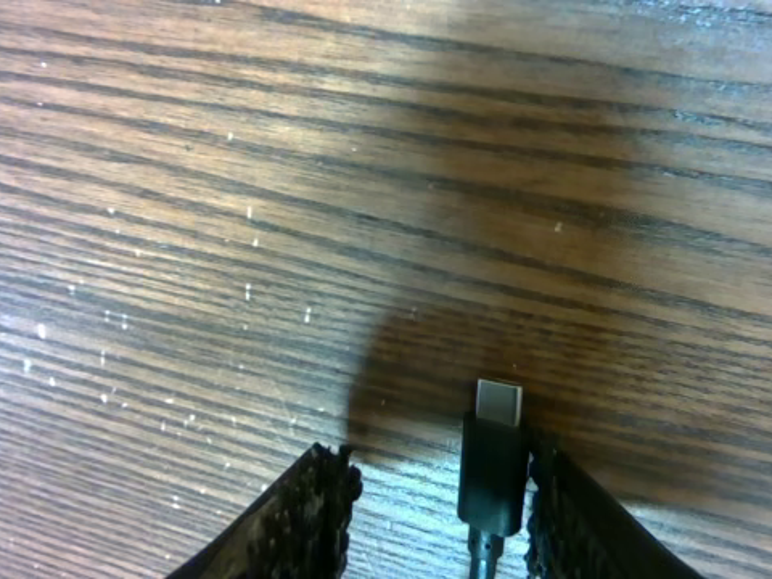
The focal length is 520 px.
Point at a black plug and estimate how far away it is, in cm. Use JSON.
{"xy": [492, 460], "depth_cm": 9.1}
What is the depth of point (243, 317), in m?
0.102
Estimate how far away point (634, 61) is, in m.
0.076
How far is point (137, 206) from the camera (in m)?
0.100
